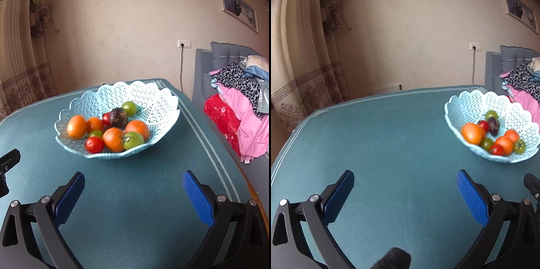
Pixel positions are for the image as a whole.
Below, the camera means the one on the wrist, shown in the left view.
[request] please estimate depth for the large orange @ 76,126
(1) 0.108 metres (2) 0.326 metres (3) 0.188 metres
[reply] (3) 0.188 metres
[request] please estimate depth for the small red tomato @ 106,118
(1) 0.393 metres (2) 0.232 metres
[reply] (2) 0.232 metres
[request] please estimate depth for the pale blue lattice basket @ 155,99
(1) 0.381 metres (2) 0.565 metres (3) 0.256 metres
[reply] (3) 0.256 metres
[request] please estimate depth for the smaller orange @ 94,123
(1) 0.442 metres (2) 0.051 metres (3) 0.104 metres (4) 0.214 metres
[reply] (4) 0.214 metres
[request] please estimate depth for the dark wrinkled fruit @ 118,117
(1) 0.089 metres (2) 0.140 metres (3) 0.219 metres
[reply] (3) 0.219 metres
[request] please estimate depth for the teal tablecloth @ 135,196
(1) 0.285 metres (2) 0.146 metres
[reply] (2) 0.146 metres
